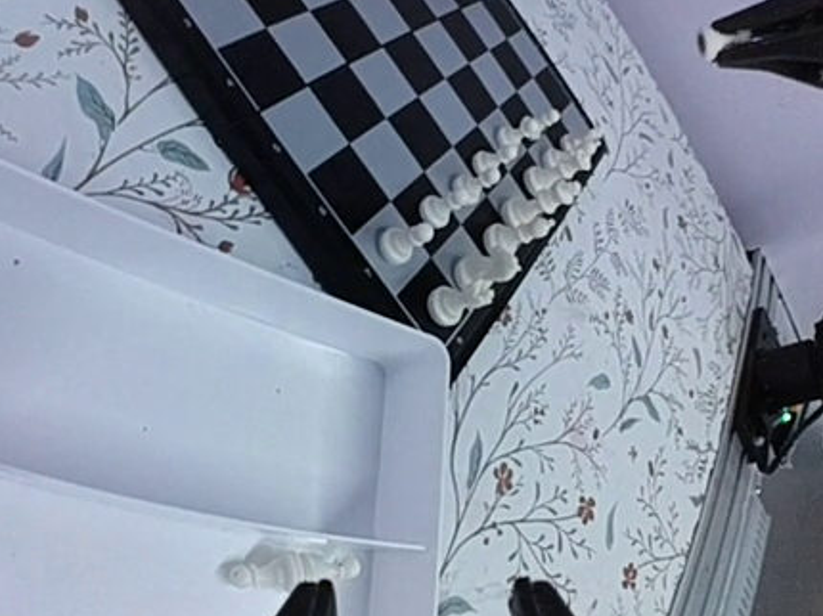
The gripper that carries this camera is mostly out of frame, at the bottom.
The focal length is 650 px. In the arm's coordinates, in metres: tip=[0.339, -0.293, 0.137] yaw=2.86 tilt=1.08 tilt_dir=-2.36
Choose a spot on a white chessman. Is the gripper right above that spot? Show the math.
White chessman: at (268, 569)
Going straight down, the gripper lands at: (147, 569)
Gap right in the image ≈ 0.044 m
Gap up in the image ≈ 0.003 m
Image right, in the arm's axes = (cos(yaw), sin(yaw)) = (cos(2.86), sin(2.86)) = (-0.961, 0.278)
Image up, in the arm's axes = (-sin(yaw), cos(yaw)) = (-0.278, -0.961)
Move = gap right × image right + gap up × image up = 0.044 × (-0.961, 0.278) + 0.003 × (-0.278, -0.961) = (-0.043, 0.009) m
Goal = tip + move = (0.339, -0.293) + (-0.043, 0.009) = (0.296, -0.284) m
Length of the move = √((-0.043)² + 0.009²) = 0.044 m
Lined up (within 0.02 m)? 0.044 ≥ 0.02, so no
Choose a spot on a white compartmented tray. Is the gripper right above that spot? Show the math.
White compartmented tray: at (77, 402)
Going straight down, the gripper lands at: (147, 569)
Gap right in the image ≈ -0.030 m
Gap up in the image ≈ 0.050 m
Image right, in the arm's axes = (cos(yaw), sin(yaw)) = (cos(2.86), sin(2.86)) = (-0.961, 0.278)
Image up, in the arm's axes = (-sin(yaw), cos(yaw)) = (-0.278, -0.961)
Move = gap right × image right + gap up × image up = -0.030 × (-0.961, 0.278) + 0.050 × (-0.278, -0.961) = (0.015, -0.056) m
Goal = tip + move = (0.339, -0.293) + (0.015, -0.056) = (0.354, -0.349) m
Length of the move = √(0.015² + (-0.056)²) = 0.058 m
Lined up (within 0.02 m)? 0.058 ≥ 0.02, so no
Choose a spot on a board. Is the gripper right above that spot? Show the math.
Board: at (349, 62)
Going straight down, the gripper lands at: (147, 569)
Gap right in the image ≈ 0.053 m
Gap up in the image ≈ 0.227 m
Image right, in the arm's axes = (cos(yaw), sin(yaw)) = (cos(2.86), sin(2.86)) = (-0.961, 0.278)
Image up, in the arm's axes = (-sin(yaw), cos(yaw)) = (-0.278, -0.961)
Move = gap right × image right + gap up × image up = 0.053 × (-0.961, 0.278) + 0.227 × (-0.278, -0.961) = (-0.114, -0.203) m
Goal = tip + move = (0.339, -0.293) + (-0.114, -0.203) = (0.225, -0.496) m
Length of the move = √((-0.114)² + (-0.203)²) = 0.233 m
Lined up (within 0.02 m)? 0.233 ≥ 0.02, so no
